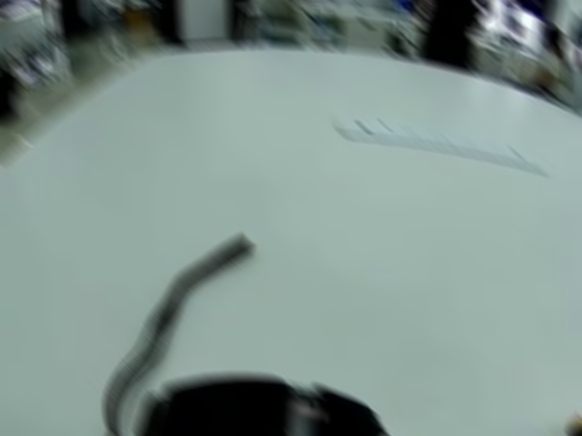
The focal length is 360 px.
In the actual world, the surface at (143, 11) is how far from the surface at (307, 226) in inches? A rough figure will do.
about 236 inches
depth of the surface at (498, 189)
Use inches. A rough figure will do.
about 14 inches
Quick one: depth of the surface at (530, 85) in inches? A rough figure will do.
about 110 inches
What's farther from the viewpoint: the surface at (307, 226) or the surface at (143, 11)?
the surface at (143, 11)
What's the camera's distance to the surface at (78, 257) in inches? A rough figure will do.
about 9 inches
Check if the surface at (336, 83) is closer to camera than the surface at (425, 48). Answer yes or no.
yes
